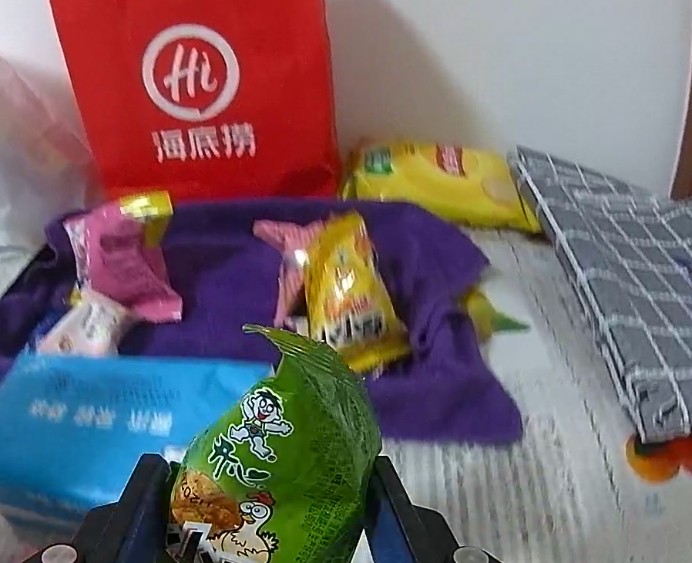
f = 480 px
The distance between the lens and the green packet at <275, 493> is 8.6 cm.
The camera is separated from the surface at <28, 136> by 36.9 cm.
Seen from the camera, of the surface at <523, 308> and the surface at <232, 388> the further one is the surface at <523, 308>.
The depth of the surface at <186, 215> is 40.4 cm.
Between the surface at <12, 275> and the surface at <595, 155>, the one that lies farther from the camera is the surface at <595, 155>.
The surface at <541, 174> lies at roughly 41.0 cm from the camera.
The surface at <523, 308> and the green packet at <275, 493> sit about 29.2 cm from each other.
